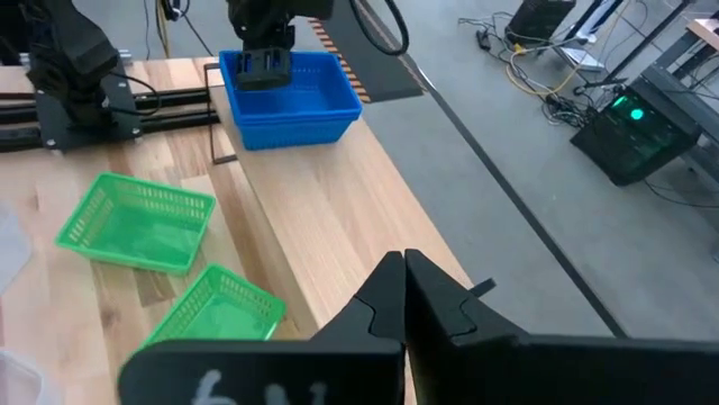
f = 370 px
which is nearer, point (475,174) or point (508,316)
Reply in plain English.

It looks like point (508,316) is nearer.

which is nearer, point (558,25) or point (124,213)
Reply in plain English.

It looks like point (124,213) is nearer.

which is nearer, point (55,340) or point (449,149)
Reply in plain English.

It looks like point (55,340) is nearer.

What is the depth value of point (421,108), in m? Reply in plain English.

I'd say 2.28 m.

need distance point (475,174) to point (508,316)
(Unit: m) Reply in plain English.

About 0.81 m, straight-line.

